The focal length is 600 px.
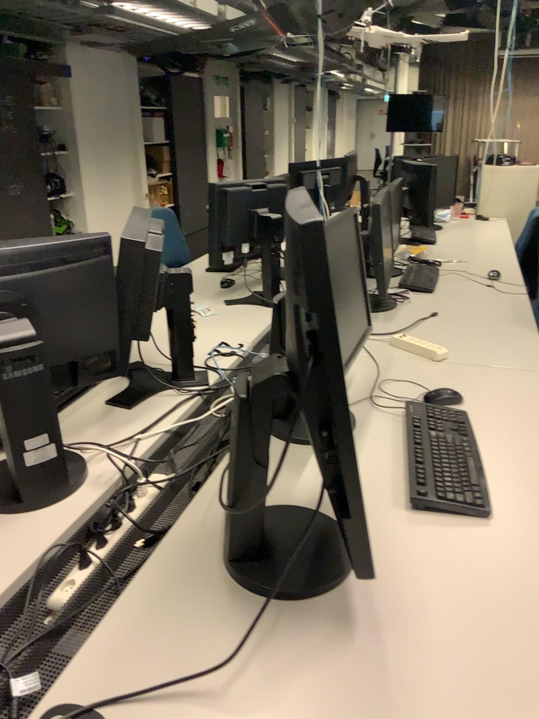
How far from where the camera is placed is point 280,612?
972mm

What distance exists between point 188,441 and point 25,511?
461mm

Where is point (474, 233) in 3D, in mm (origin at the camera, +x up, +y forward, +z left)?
(808, 4066, -1406)

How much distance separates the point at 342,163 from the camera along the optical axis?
379cm

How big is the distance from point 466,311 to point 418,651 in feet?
5.96

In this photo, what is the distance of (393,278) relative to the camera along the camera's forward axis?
2.84 metres

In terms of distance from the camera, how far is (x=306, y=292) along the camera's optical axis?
0.77m

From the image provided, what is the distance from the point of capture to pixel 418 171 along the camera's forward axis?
3.83 metres

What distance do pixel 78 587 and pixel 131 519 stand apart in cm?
20

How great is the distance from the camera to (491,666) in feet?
2.86

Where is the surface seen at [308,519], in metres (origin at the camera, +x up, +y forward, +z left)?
(-0.32, 1.12, -0.08)

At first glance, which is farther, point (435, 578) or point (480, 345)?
point (480, 345)

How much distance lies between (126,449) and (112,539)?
280 millimetres

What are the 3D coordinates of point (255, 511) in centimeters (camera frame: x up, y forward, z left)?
(-28, 105, 2)

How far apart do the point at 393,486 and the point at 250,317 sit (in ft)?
4.12

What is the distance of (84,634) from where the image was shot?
3.36ft

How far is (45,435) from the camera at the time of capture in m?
1.29

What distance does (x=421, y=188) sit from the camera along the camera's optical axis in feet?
12.9

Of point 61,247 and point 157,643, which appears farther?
point 61,247

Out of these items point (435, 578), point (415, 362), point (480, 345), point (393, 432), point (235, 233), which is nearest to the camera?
point (435, 578)

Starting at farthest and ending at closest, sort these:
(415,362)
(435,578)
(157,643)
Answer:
(415,362), (435,578), (157,643)

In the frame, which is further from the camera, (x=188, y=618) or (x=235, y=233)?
(x=235, y=233)

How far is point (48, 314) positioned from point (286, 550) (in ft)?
2.31
